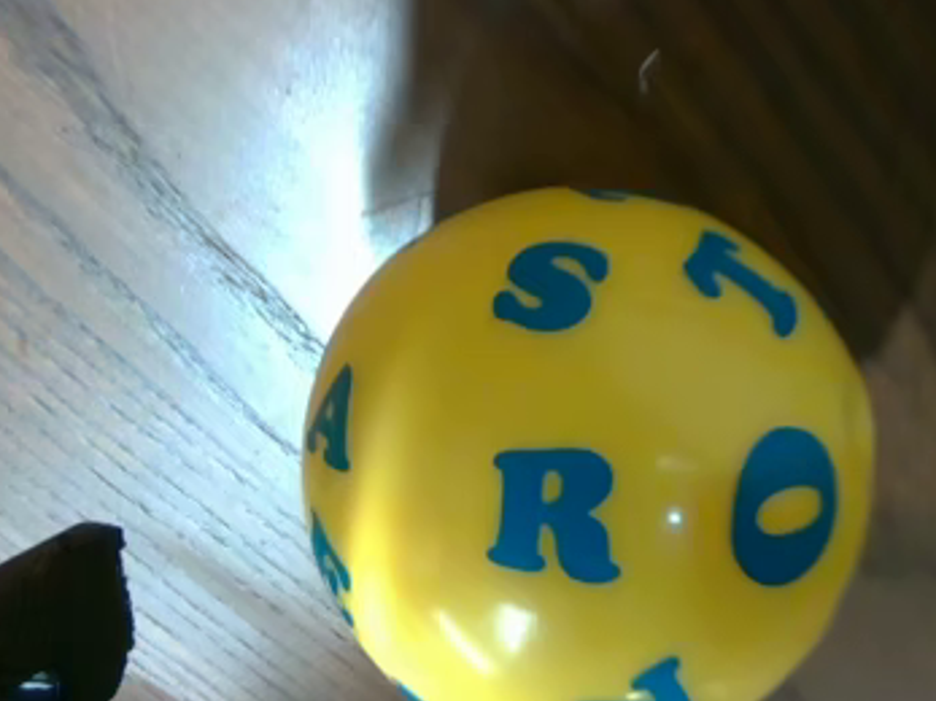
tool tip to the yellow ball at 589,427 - 2.8 cm.
